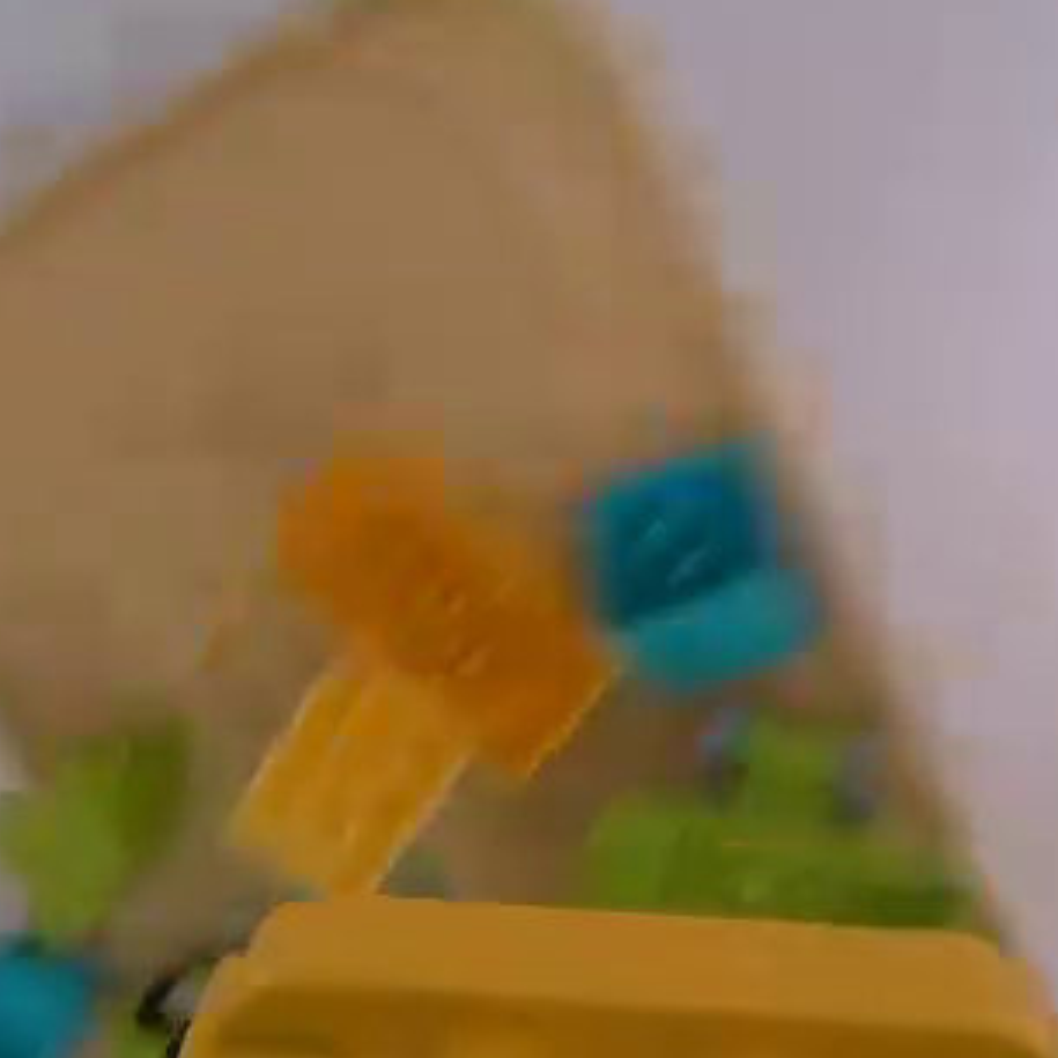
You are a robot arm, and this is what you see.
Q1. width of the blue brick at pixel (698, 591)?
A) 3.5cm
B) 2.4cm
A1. A)

